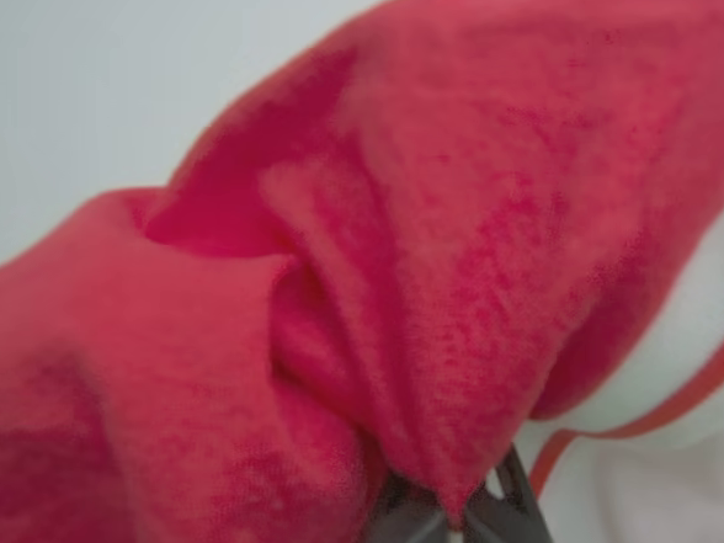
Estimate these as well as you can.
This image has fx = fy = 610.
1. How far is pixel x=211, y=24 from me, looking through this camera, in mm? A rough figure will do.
Somewhere near 467 millimeters.
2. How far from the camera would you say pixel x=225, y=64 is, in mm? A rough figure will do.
The camera is 469 millimeters from pixel x=225, y=64.
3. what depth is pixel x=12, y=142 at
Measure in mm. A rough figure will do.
Maybe 468 millimeters.
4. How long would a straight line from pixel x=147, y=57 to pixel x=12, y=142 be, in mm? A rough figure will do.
It comes to 109 millimeters.
